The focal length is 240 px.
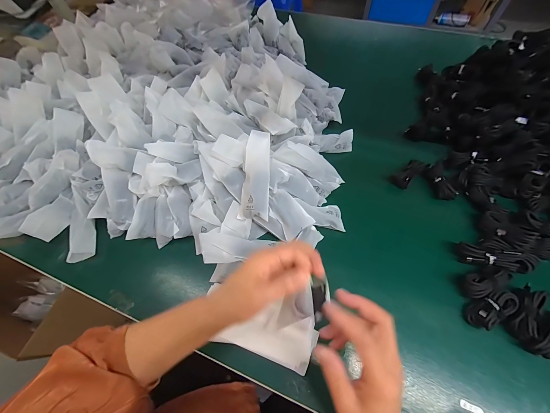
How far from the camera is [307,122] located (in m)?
0.49

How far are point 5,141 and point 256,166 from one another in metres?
0.54

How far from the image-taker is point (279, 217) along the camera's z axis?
1.360 feet

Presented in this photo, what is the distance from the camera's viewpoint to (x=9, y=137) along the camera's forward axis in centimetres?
49.8

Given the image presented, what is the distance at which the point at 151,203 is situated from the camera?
1.505ft

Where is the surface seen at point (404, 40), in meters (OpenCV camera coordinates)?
(0.411, -0.527, 0.759)

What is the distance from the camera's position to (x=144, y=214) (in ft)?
1.48

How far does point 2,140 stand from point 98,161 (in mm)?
266

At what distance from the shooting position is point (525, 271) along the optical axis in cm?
37.4

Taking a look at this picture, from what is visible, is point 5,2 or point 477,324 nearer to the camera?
point 477,324

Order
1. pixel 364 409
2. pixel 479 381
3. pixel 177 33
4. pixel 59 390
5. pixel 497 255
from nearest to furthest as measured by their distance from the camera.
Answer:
1. pixel 364 409
2. pixel 59 390
3. pixel 479 381
4. pixel 497 255
5. pixel 177 33

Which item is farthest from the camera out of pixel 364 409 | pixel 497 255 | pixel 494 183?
pixel 494 183

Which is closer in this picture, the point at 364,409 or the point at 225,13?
the point at 364,409

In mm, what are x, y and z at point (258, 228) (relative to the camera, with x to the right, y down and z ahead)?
(-30, 41, 444)

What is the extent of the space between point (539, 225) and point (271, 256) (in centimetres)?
48.0

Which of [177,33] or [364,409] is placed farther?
[177,33]

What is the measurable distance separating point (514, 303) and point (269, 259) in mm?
389

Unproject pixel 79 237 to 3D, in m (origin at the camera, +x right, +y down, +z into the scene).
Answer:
(-0.367, 0.058, 0.446)

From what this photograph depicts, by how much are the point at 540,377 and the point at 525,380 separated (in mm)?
21

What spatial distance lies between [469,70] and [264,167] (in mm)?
581

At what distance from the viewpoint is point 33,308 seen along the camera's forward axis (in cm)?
93.0

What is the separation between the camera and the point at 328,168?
1.568ft

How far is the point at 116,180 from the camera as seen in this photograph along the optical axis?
1.453 feet
